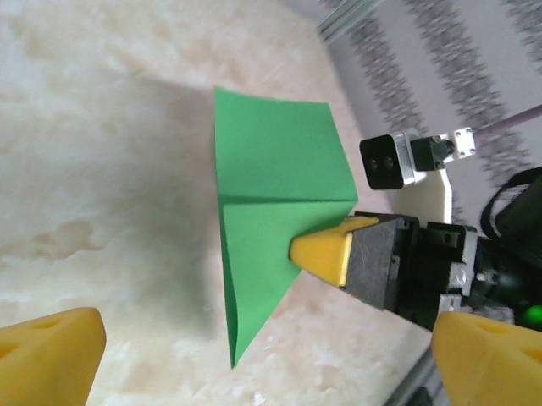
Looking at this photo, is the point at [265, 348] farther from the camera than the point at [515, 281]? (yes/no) Yes.
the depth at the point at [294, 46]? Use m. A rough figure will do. 0.64 meters.
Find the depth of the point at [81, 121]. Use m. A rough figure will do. 0.28 meters.
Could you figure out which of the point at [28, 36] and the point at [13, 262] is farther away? The point at [28, 36].
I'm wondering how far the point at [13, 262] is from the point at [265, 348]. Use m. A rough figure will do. 0.23 meters.
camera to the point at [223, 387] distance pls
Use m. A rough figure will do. 0.29 meters.
